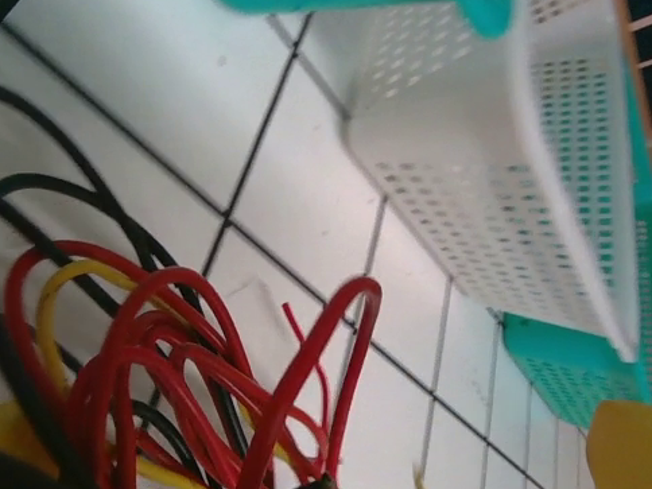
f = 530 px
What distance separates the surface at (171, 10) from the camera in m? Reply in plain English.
0.194 metres from the camera.
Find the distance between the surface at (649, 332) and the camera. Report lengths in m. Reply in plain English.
The surface at (649, 332) sits about 0.596 metres away.
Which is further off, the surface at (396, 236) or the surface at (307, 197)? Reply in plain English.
The surface at (396, 236), I'd say.
